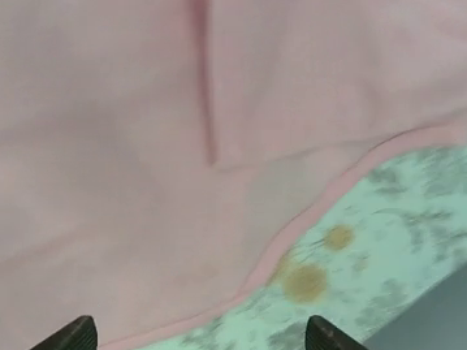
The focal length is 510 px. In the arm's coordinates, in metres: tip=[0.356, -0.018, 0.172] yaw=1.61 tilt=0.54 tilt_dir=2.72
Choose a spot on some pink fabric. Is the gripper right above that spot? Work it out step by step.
Pink fabric: at (47, 128)
Where the gripper would land: (129, 180)
Error right in the picture ≈ -0.042 m
Error up in the picture ≈ 0.031 m
Picture right, in the arm's axes = (cos(yaw), sin(yaw)) = (cos(1.61), sin(1.61)) = (-0.039, 0.999)
Picture up, in the arm's axes = (-sin(yaw), cos(yaw)) = (-0.999, -0.039)
Move = error right · picture right + error up · picture up = -0.042 · (-0.039, 0.999) + 0.031 · (-0.999, -0.039) = (-0.029, -0.043) m
Goal = tip + move = (0.356, -0.018) + (-0.029, -0.043) = (0.327, -0.061) m
Length of the move = √((-0.029)² + (-0.043)²) = 0.052 m
Lined up (within 0.02 m)? 0.052 ≥ 0.02, so no
